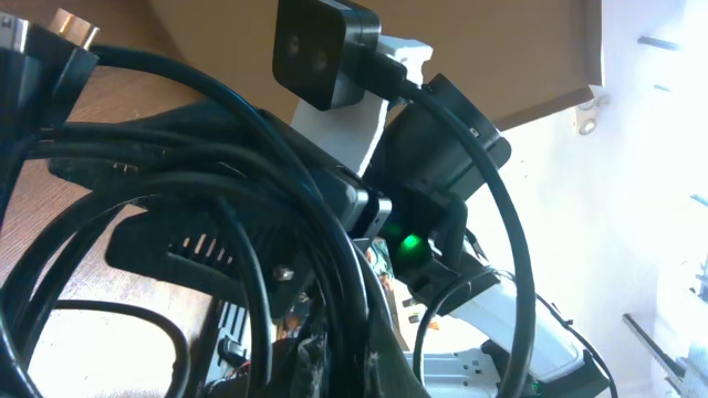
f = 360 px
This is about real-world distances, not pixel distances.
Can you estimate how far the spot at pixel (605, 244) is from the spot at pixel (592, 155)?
80 centimetres
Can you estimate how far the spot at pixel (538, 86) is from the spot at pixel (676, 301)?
325 centimetres
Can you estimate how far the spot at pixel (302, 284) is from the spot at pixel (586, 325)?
390 centimetres
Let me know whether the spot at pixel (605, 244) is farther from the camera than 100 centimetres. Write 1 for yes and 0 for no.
1
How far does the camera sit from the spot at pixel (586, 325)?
322 centimetres
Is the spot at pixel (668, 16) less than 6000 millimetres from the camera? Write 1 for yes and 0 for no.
1
